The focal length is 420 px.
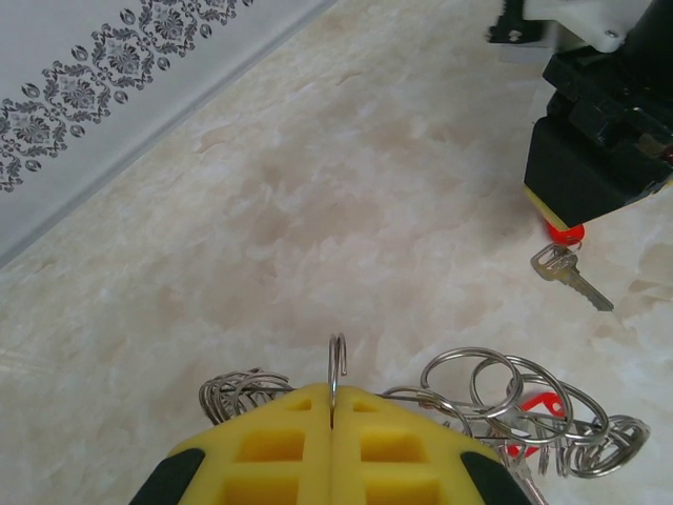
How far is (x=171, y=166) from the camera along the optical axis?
438mm

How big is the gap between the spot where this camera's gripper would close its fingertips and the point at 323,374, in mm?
197

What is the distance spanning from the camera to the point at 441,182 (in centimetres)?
32.5

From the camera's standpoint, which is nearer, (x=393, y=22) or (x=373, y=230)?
(x=373, y=230)

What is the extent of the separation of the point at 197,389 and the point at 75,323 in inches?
6.20

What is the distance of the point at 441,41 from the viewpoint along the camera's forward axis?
0.397 metres

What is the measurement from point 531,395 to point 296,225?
21.2cm

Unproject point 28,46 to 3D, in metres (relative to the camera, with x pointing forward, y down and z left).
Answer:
(0.381, -0.195, 0.280)

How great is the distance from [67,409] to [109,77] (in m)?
0.331

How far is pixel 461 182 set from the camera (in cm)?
32.0

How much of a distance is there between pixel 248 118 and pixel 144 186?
5.20 inches

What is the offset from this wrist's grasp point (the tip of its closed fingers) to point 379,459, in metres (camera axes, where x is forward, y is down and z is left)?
(-0.020, 0.002, -0.008)

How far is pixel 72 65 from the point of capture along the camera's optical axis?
40.9 centimetres

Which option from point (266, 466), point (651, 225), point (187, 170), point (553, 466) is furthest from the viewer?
point (187, 170)

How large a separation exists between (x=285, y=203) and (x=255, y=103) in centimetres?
14.6

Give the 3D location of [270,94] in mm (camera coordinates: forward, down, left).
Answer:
(440, -173, 63)

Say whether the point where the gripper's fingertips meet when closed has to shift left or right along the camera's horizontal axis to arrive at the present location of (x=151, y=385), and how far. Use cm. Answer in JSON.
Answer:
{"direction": "left", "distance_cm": 14.1}

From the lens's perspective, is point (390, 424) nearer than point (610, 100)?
Yes

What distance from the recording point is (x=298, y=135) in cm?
39.9

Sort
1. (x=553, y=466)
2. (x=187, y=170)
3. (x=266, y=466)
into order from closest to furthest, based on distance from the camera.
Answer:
1. (x=266, y=466)
2. (x=553, y=466)
3. (x=187, y=170)

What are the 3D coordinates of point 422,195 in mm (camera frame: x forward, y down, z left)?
(325, -48, -73)

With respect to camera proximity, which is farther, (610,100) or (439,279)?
(439,279)

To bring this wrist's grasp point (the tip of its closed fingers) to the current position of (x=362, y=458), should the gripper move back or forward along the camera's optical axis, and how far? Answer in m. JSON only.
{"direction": "back", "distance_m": 0.024}

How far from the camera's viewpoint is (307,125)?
1.317 ft

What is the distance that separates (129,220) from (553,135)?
383 millimetres

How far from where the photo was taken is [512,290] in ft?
0.888

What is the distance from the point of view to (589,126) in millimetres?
173
